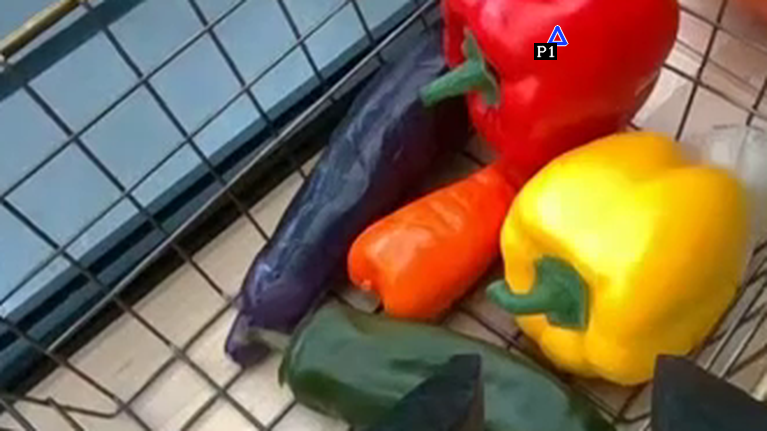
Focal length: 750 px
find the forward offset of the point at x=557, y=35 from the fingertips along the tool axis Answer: 6.3 inches
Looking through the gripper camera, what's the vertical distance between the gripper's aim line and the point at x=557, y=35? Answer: up: 1.7 inches
